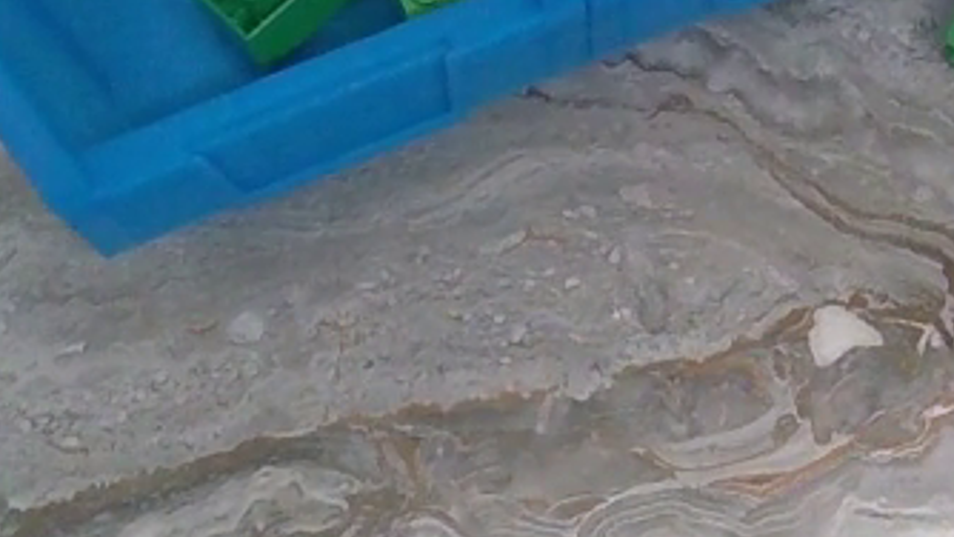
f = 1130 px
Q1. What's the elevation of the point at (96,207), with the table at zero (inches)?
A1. 2.0 inches

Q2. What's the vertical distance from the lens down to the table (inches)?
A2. 12.7 inches

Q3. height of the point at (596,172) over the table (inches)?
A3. 0.0 inches

